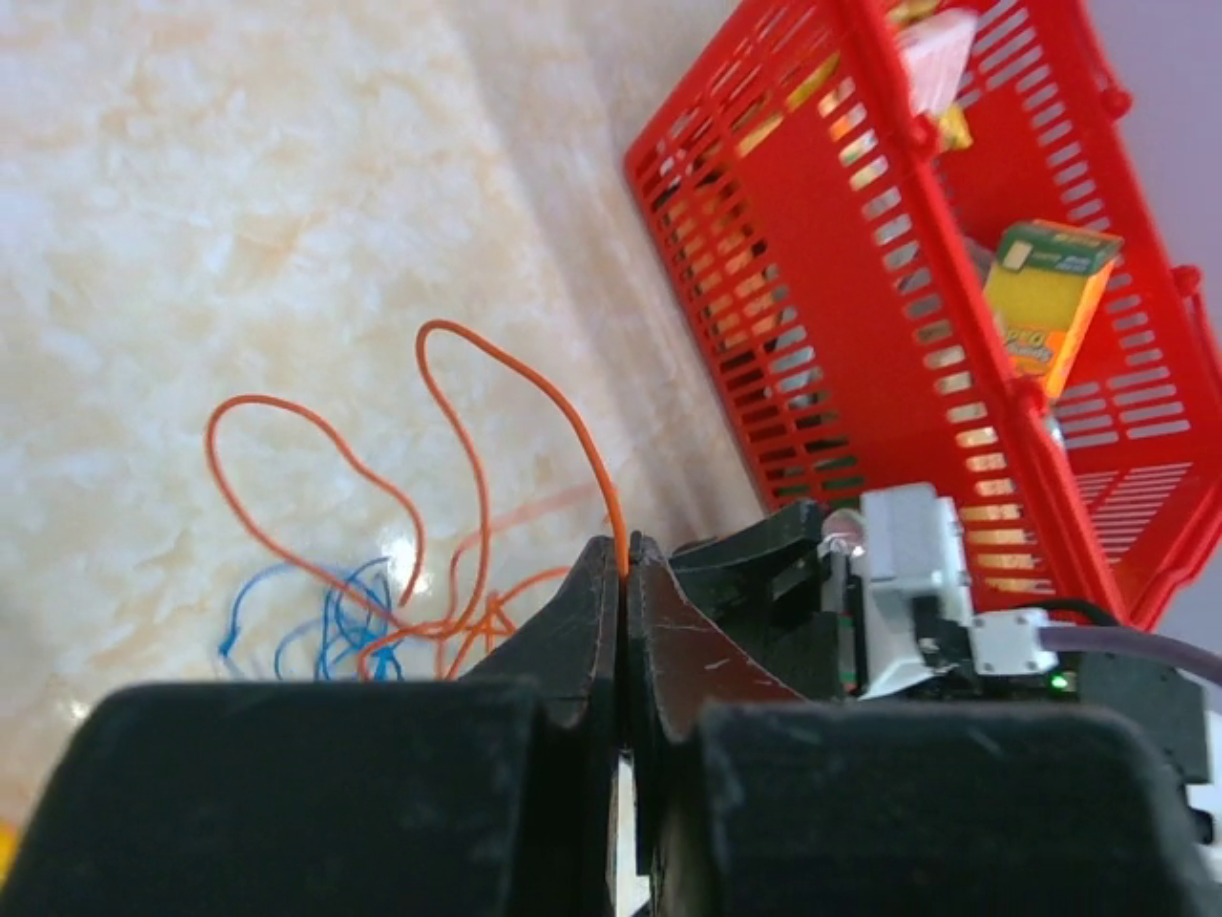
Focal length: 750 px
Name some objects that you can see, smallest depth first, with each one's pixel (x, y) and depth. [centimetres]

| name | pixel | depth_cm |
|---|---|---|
| blue string | [344, 633] | 39.8 |
| red plastic basket | [806, 226] | 45.8 |
| yellow green box | [1047, 281] | 56.1 |

